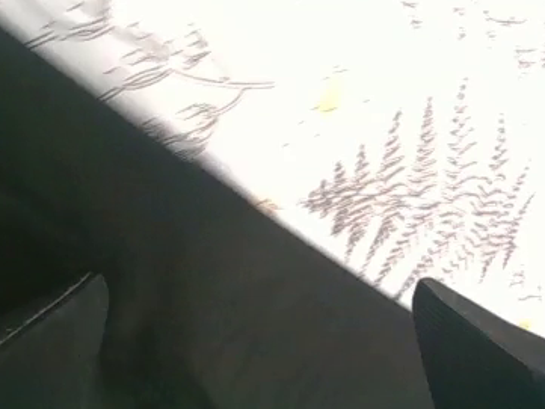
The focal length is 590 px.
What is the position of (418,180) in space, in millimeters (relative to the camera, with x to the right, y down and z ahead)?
(58, -9, 235)

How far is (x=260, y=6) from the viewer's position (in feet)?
0.54

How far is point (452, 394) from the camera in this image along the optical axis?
12.0 centimetres

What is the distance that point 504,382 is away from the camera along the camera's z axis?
9.5cm

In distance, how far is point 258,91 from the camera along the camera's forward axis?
17.4cm

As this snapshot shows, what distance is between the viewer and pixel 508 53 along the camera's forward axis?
243 millimetres

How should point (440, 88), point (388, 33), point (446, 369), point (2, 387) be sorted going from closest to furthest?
1. point (2, 387)
2. point (446, 369)
3. point (388, 33)
4. point (440, 88)

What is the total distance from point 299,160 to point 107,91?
0.07 m

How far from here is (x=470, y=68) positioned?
9.11 inches

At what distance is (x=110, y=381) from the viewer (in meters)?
0.17

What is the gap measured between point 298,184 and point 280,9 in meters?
0.06

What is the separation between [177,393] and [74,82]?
4.13 inches

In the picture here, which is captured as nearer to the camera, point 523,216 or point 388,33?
point 388,33

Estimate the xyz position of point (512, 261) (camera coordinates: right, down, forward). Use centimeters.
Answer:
(12.4, 3.0, 30.6)

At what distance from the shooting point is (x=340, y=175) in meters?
0.21

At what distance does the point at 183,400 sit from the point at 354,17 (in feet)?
0.44

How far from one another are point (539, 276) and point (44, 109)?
28.8 cm

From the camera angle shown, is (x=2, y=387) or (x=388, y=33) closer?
(x=2, y=387)

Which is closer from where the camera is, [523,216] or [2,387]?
[2,387]

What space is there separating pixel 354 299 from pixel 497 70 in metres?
0.11

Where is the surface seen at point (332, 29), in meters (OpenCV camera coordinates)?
(0.018, -0.054, 0.183)

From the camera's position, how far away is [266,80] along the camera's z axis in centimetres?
17.5

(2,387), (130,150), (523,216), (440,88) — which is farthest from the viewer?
(523,216)
